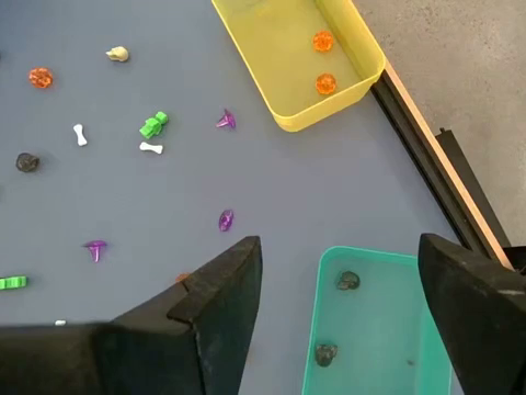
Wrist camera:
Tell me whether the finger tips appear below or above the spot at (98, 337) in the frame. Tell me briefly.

The finger tips appear above the spot at (98, 337) in the frame.

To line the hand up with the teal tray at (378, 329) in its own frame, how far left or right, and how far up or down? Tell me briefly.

You'd move 6.6 centimetres right and 20.5 centimetres down.

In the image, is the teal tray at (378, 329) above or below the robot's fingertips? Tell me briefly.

In the image, the teal tray at (378, 329) is below the robot's fingertips.

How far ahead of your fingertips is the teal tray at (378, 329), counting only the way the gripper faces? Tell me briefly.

Roughly 20.5 centimetres ahead of the tips.

